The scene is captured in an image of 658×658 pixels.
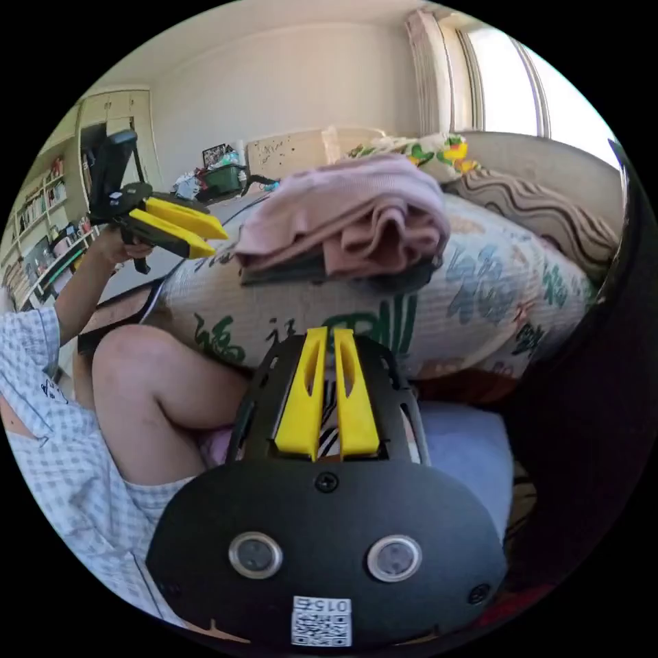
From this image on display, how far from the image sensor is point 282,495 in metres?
0.040

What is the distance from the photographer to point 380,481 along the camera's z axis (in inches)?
1.70

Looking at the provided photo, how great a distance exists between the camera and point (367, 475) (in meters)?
0.045

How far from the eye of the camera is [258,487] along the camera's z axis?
0.042 m
